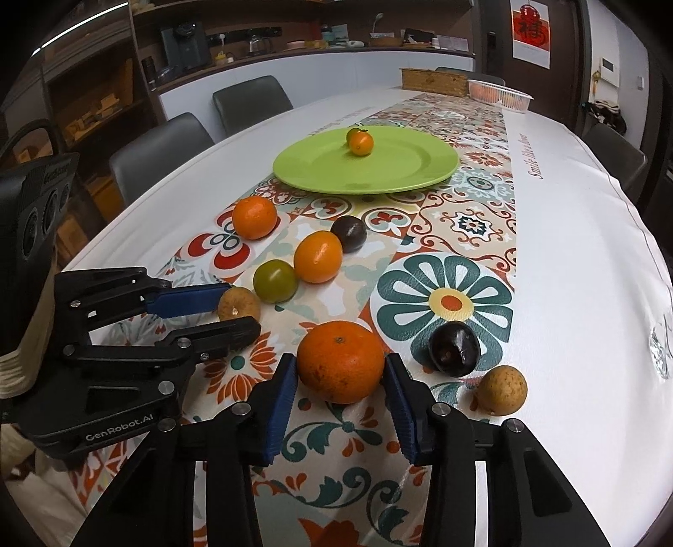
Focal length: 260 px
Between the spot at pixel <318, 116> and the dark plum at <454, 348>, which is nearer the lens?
the dark plum at <454, 348>
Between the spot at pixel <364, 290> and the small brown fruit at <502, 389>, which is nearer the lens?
the small brown fruit at <502, 389>
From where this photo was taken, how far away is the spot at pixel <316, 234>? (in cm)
16.4 cm
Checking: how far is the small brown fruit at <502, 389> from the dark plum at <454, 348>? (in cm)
3.1 cm
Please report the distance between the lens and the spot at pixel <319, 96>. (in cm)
126.8 cm
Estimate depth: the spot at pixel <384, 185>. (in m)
0.218 m
